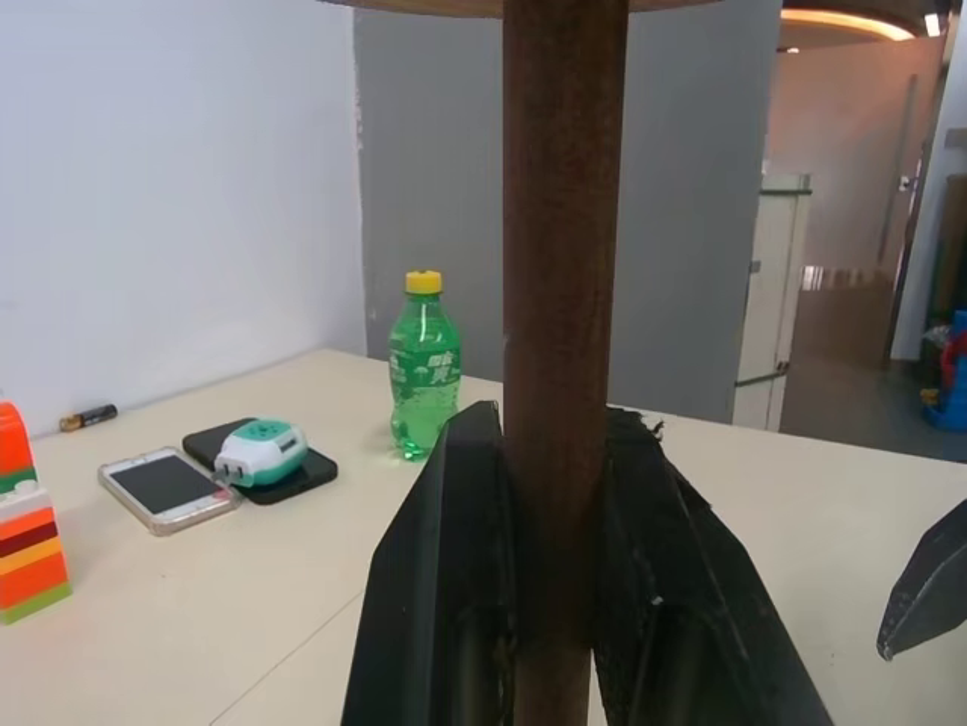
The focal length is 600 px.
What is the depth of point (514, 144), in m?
0.06
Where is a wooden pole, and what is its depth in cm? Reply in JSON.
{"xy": [562, 44], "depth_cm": 6.0}
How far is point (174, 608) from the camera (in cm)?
34.0
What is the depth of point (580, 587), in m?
0.07
